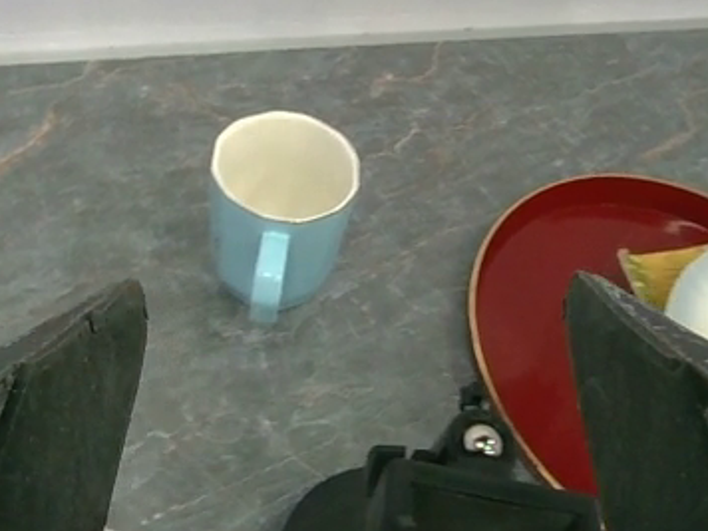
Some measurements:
Input: Quick one: the spot at (705, 187) or the spot at (72, 243), which is farther out from the camera? Reply in plain English.
Output: The spot at (705, 187) is more distant.
Input: camera to the spot at (251, 356) distance pls
I need it in cm. Reply in plain English.
Output: Approximately 48.5 cm.
Input: is the spot at (183, 211) more distant from the lens than the spot at (152, 38)
(yes/no)
Output: no
Input: How far does the spot at (140, 0) lie from the point of view of this shot (cm)? Reply in plain English.
Output: Somewhere near 62.0 cm.
